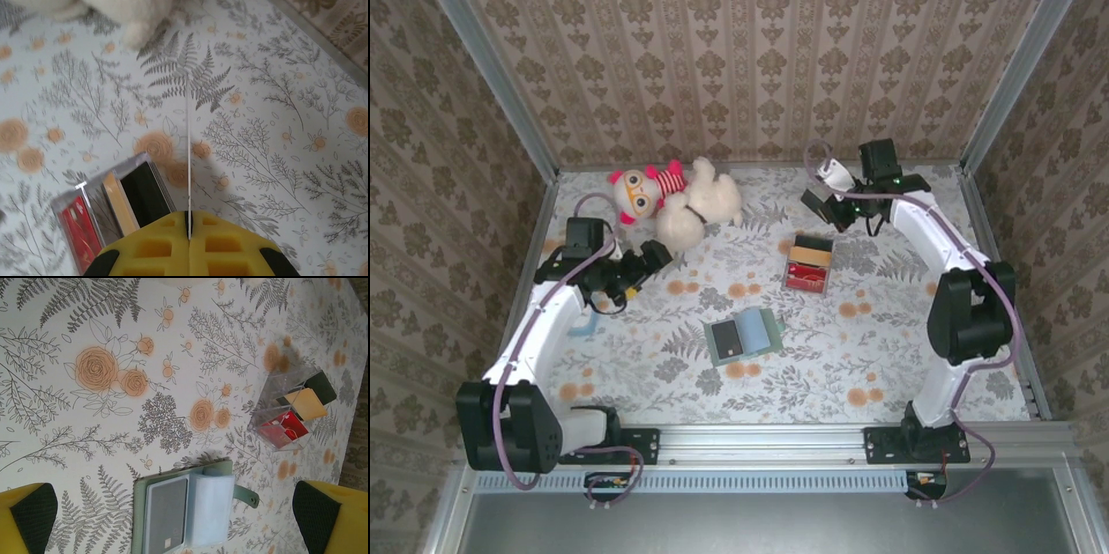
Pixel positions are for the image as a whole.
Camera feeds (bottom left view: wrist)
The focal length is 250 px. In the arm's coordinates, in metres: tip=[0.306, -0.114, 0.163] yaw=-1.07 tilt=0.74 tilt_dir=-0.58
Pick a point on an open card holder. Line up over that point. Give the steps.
Open card holder: at (212, 501)
Where the gripper would land: (63, 428)
Gap right in the image ≈ 0.155 m
Gap up in the image ≈ -0.109 m
Image right, in the arm's axes = (cos(yaw), sin(yaw)) = (cos(-1.07), sin(-1.07)) = (0.480, -0.877)
Image up, in the arm's axes = (-sin(yaw), cos(yaw)) = (0.877, 0.480)
Move = gap right × image right + gap up × image up = 0.155 × (0.480, -0.877) + (-0.109) × (0.877, 0.480) = (-0.021, -0.188) m
New position = tip + move = (0.306, -0.114) + (-0.021, -0.188) = (0.285, -0.302) m
Distance to move = √((-0.021)² + (-0.188)²) = 0.189 m
Lined up before the move (within 0.02 m)? 0.189 ≥ 0.02, so no
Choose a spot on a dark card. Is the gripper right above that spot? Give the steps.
Dark card: at (166, 512)
Where the gripper would land: (63, 428)
Gap right in the image ≈ 0.103 m
Gap up in the image ≈ -0.114 m
Image right, in the arm's axes = (cos(yaw), sin(yaw)) = (cos(-1.07), sin(-1.07)) = (0.480, -0.877)
Image up, in the arm's axes = (-sin(yaw), cos(yaw)) = (0.877, 0.480)
Move = gap right × image right + gap up × image up = 0.103 × (0.480, -0.877) + (-0.114) × (0.877, 0.480) = (-0.051, -0.145) m
New position = tip + move = (0.306, -0.114) + (-0.051, -0.145) = (0.255, -0.259) m
Distance to move = √((-0.051)² + (-0.145)²) = 0.154 m
Lined up (within 0.02 m)? 0.154 ≥ 0.02, so no
